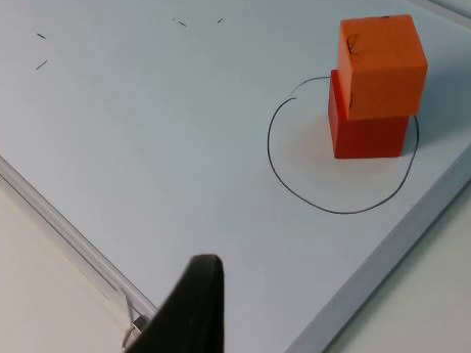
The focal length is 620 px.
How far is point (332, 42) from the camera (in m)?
0.578
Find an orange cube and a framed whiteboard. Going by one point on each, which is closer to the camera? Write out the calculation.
Orange cube: pixel (383, 63), depth: about 41.4 cm
Framed whiteboard: pixel (122, 43), depth: about 59.3 cm
Depths: 41.4 < 59.3
Answer: orange cube
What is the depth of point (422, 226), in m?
0.448
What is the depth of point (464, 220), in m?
0.453
